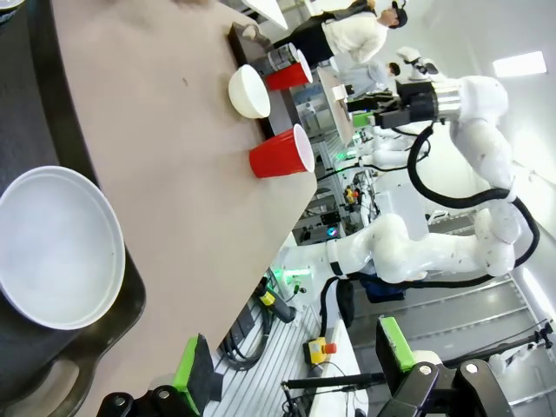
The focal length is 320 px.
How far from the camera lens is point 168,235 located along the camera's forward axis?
0.367m

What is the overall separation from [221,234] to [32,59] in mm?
351

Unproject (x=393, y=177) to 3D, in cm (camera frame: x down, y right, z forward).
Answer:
(-31.8, 103.0, 251.7)

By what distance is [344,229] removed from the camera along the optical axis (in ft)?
8.102

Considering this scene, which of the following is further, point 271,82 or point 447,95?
point 271,82

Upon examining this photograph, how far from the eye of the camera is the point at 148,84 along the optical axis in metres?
0.393

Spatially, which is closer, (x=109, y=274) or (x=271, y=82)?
(x=109, y=274)

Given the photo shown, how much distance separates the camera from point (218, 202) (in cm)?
48.4

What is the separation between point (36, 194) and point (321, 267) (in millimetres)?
797

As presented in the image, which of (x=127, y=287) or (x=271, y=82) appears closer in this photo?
(x=127, y=287)

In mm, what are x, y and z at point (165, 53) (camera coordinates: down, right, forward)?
(-260, -170, 442)

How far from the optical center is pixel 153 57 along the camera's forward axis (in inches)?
16.20

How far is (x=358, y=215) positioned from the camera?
2.426m

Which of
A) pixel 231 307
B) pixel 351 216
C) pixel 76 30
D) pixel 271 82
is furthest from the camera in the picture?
pixel 351 216

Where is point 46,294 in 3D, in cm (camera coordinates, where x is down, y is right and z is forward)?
(5.9, -16.9, 19.0)

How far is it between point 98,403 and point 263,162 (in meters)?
0.487

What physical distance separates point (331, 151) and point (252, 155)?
1.815 meters

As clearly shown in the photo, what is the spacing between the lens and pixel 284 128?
31.91 inches

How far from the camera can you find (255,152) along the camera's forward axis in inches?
23.94

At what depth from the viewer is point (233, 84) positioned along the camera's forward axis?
1.866ft

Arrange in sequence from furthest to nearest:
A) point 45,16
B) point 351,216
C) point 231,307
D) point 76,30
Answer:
point 351,216
point 231,307
point 76,30
point 45,16

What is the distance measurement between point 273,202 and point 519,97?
11.567 feet

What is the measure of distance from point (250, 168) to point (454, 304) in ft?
11.227
